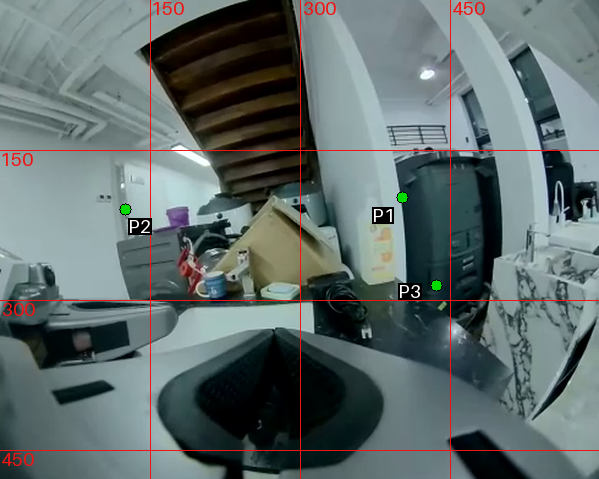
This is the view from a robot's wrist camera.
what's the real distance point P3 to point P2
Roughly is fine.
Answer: 331 centimeters
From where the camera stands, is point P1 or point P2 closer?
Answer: point P1
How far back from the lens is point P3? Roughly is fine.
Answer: 89 centimeters
